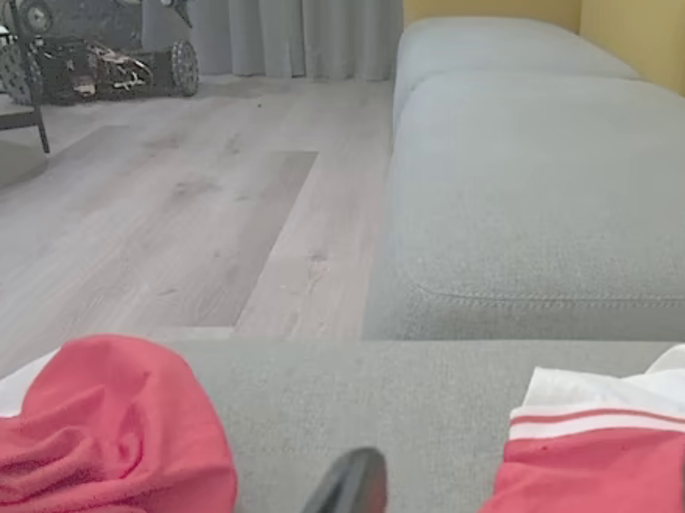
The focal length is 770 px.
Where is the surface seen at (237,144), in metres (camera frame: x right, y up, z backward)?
(-0.308, 0.340, -2.642)

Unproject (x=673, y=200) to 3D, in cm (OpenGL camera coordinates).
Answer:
(32.8, 6.2, -73.8)

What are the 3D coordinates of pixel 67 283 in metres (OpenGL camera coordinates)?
(-0.499, -0.059, -1.587)

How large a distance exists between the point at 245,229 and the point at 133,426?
1.55 m

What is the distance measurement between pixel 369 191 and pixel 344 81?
1742 mm

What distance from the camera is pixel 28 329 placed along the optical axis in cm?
140.1

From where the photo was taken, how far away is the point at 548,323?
2.002 ft

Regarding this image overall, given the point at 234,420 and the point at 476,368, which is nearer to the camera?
the point at 234,420

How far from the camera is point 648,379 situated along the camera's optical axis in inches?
14.28

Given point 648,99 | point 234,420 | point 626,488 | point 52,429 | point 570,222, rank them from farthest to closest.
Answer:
point 648,99 → point 570,222 → point 234,420 → point 52,429 → point 626,488

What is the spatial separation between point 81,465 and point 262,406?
13.0 cm

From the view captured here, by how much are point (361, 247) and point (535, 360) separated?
1296 millimetres

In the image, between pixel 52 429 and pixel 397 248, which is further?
pixel 397 248

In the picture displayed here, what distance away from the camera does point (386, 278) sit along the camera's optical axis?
715mm

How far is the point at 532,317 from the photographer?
0.61m

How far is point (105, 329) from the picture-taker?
138.3cm

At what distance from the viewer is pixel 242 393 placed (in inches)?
16.39

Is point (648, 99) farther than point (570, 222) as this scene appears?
Yes

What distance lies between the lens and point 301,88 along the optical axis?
3.59 m

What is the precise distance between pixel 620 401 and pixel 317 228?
1.53 meters

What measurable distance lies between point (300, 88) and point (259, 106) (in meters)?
0.45

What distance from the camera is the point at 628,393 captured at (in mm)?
335

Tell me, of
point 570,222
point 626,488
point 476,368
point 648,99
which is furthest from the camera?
point 648,99
